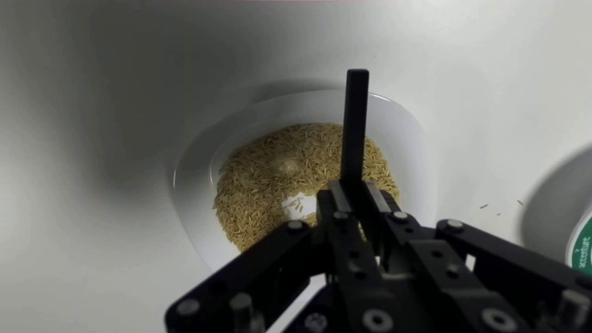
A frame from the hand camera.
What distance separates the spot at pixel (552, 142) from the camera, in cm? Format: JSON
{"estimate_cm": 30.2}
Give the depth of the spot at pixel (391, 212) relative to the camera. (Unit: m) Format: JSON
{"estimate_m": 0.134}
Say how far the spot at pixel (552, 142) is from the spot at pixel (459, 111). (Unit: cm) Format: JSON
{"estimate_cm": 9.7}
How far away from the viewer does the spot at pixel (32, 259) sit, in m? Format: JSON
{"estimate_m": 0.347}
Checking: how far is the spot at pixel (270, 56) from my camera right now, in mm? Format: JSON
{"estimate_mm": 257}
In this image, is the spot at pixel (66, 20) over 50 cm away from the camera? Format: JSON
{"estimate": false}
